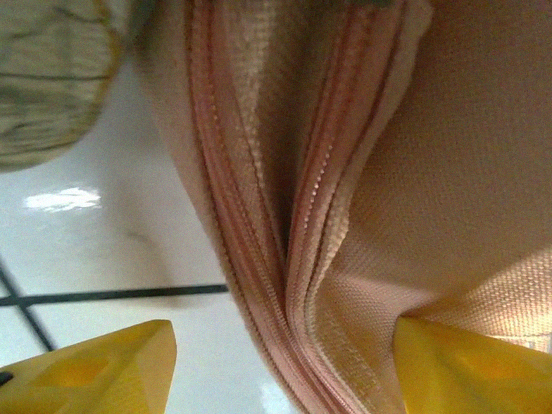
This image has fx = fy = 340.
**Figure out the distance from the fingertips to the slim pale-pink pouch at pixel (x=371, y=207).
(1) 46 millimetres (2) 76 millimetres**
(1)

